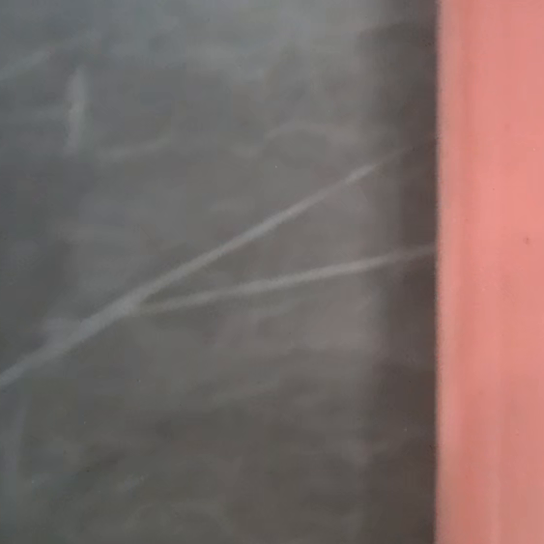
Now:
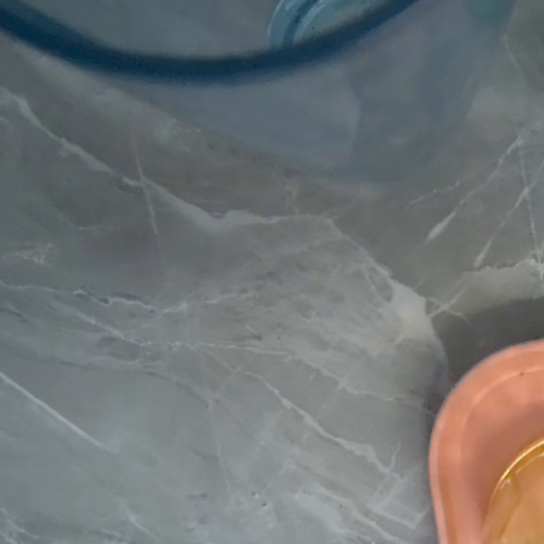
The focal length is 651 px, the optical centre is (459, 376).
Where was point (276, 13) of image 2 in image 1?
out of view
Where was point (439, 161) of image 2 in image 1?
out of view
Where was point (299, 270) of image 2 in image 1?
out of view
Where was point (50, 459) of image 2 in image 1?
out of view
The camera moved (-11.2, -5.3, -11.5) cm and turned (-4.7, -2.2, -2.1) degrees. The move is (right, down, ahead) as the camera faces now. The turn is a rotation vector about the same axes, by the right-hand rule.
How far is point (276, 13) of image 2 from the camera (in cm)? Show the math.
In image 1: out of view, so can't triangulate
Depth by eye ≈ 19.7 cm
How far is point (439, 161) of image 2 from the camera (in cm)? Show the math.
In image 1: out of view, so can't triangulate
Depth by eye ≈ 20.1 cm
